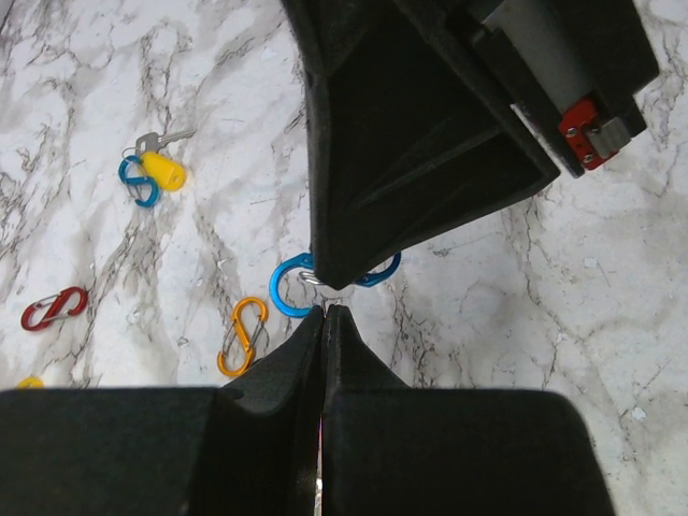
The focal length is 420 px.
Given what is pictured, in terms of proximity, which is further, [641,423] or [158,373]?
[158,373]

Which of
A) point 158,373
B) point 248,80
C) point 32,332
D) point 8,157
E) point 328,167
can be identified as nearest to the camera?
point 328,167

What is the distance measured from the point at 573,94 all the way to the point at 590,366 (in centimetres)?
18.9

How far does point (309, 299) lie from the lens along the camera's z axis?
0.269m

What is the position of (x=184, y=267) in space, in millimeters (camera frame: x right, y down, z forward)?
(-116, 2, 297)

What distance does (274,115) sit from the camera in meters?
0.328

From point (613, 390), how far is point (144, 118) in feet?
1.282

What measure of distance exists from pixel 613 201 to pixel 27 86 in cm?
51.4

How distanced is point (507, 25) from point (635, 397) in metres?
0.216

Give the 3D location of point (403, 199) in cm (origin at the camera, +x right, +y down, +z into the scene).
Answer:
(1.6, -1.9, 12.3)

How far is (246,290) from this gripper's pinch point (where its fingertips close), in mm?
144

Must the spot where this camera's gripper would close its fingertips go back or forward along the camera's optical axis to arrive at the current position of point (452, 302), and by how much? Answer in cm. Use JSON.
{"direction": "forward", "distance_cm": 10.1}

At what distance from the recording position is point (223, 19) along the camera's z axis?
0.380 meters

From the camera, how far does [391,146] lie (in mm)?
109

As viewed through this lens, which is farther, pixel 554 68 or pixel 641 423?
pixel 641 423

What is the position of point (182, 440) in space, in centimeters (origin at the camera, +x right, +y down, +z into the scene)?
(-1.2, 1.3, 3.1)

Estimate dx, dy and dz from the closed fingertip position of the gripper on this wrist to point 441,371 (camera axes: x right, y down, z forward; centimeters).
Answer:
(6.0, 4.2, 8.9)

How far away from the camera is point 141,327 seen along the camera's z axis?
28.8 centimetres

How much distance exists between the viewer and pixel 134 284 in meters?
0.301

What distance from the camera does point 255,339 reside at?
0.265 metres

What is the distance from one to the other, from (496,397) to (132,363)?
29.6 centimetres

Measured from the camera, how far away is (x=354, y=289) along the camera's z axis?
266 mm

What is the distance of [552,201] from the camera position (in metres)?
0.259

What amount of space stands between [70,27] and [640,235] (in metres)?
0.537

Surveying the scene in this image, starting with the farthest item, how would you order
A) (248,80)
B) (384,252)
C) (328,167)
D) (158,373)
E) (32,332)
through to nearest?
(248,80) > (32,332) > (158,373) > (384,252) > (328,167)

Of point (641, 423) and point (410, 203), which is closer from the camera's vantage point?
point (410, 203)

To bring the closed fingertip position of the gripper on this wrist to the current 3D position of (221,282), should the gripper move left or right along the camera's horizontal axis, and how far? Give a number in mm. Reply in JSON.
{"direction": "left", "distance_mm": 78}
